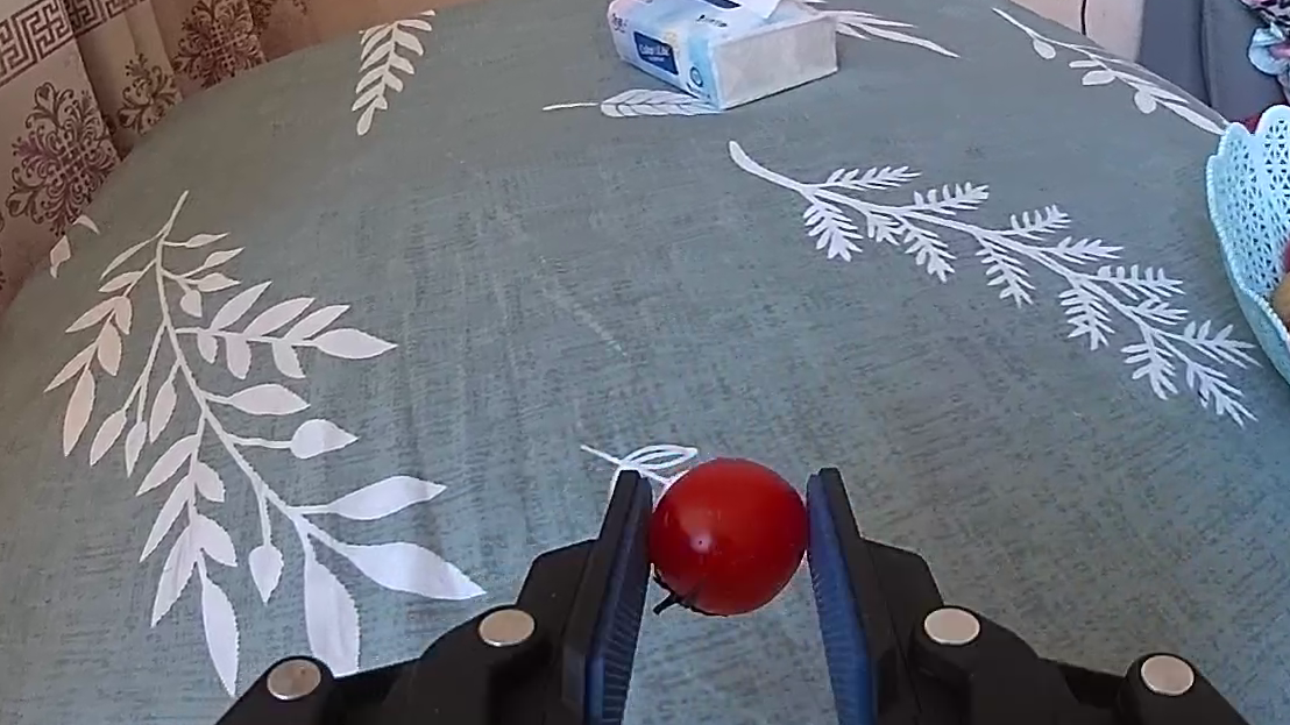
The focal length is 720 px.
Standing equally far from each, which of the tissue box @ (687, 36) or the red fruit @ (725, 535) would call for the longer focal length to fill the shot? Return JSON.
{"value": "the red fruit"}

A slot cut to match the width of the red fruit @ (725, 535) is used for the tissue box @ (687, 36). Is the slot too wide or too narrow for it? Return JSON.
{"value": "too narrow"}

